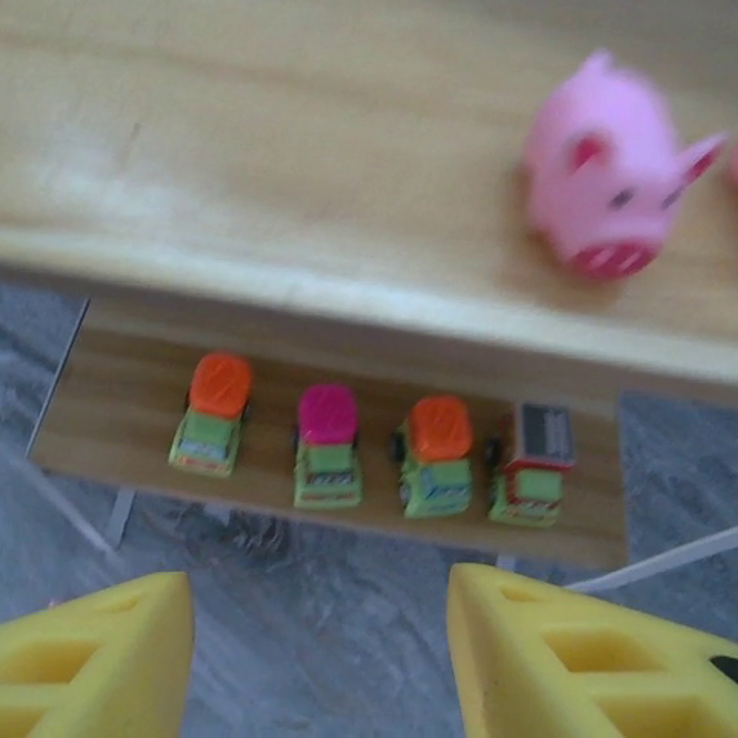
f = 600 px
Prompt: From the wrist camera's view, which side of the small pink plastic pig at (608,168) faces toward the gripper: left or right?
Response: Left.

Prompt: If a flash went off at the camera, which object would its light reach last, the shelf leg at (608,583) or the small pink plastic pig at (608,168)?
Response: The shelf leg.

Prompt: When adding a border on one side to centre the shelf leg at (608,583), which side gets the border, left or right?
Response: Right.

